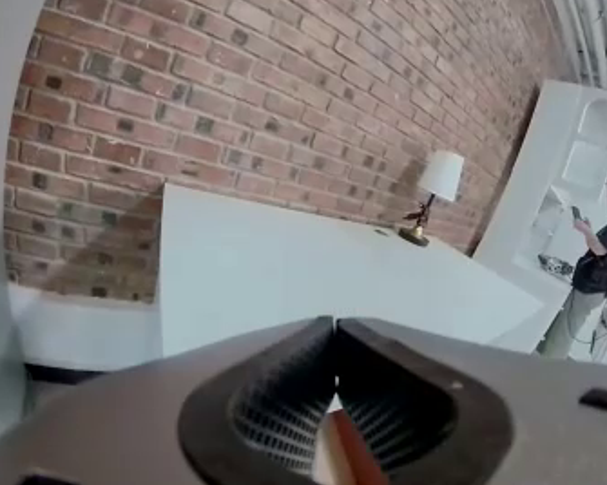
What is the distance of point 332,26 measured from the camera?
0.610 meters

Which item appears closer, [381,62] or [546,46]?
[381,62]

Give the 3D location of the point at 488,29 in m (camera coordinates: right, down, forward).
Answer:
(0.847, -0.960, 0.835)

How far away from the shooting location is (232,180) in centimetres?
73.9

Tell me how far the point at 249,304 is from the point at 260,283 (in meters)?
0.063

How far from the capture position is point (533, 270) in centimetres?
137.5

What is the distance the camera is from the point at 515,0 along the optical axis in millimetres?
804

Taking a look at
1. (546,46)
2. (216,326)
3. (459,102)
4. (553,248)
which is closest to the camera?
(216,326)

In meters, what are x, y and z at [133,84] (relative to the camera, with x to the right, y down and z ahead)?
(-0.400, -0.340, 0.507)

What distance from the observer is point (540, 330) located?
1409 mm

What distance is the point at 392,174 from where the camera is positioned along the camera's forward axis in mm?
1000

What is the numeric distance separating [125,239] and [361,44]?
2.907ft

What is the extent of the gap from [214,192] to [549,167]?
1780 mm

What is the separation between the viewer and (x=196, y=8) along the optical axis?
0.467 metres

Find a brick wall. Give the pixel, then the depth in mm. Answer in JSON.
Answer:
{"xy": [231, 37], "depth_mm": 535}

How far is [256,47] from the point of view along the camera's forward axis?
1.879 ft

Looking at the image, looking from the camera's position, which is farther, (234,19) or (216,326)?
(234,19)

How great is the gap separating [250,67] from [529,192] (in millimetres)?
1670

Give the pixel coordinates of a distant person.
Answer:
(606, 254)
